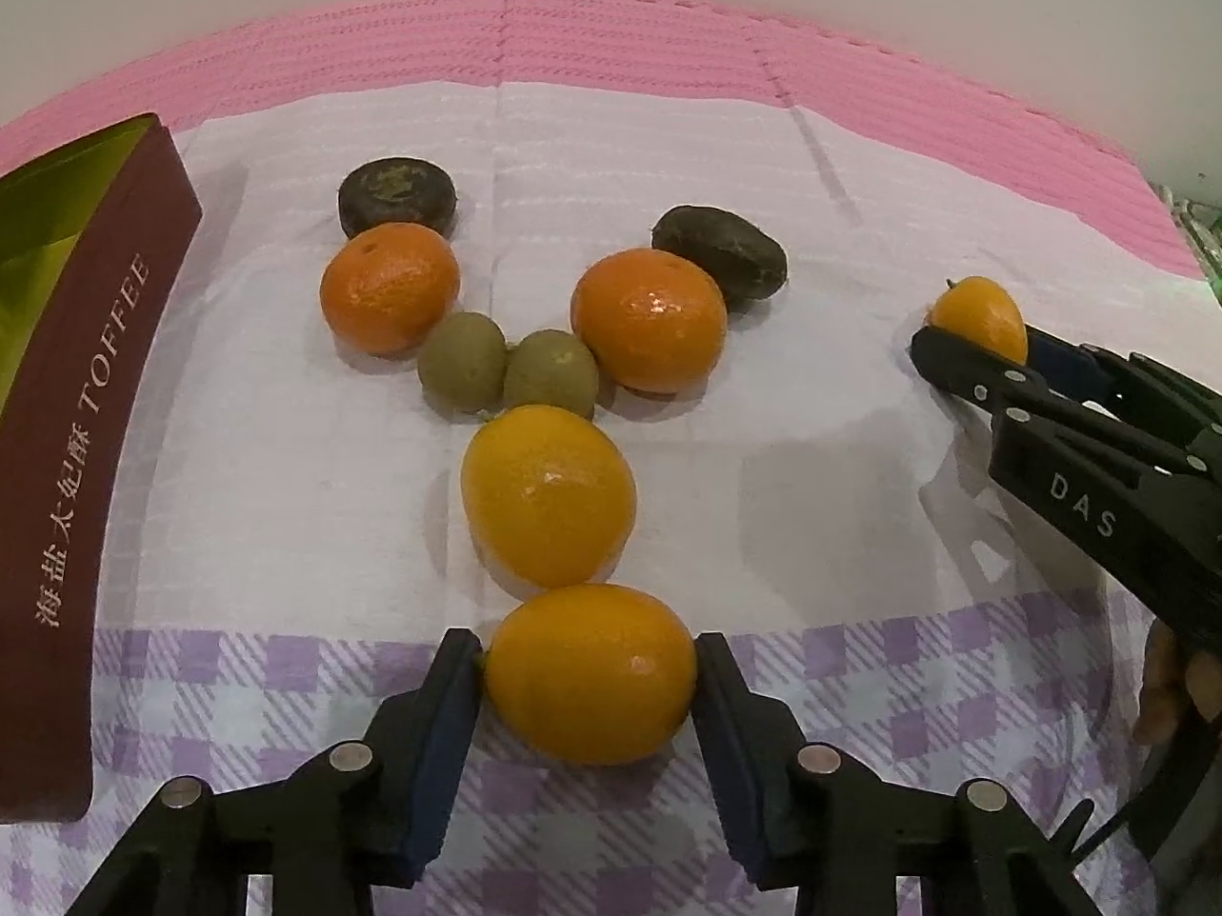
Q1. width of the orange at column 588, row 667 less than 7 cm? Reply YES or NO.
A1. YES

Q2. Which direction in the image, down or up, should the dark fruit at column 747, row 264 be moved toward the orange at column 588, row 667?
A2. down

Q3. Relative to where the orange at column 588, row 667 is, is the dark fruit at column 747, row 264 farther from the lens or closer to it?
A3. farther

